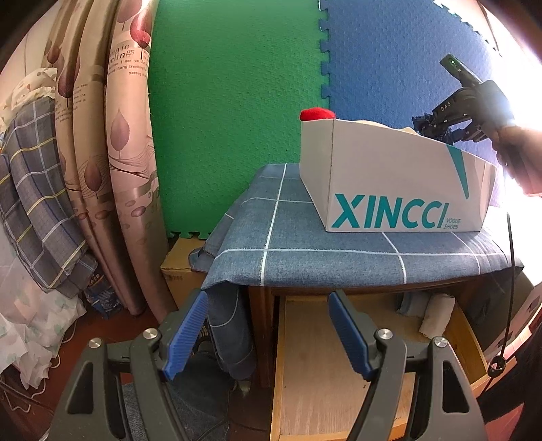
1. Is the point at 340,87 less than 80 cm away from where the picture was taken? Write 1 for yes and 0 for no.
1
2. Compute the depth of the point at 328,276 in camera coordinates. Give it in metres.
The depth is 0.160 m.
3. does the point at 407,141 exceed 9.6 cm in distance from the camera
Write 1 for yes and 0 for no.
1
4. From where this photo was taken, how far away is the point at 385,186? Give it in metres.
Close to 0.183 m.
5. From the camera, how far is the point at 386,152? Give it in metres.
Around 0.165 m.
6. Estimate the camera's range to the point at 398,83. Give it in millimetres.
About 411 mm from the camera.
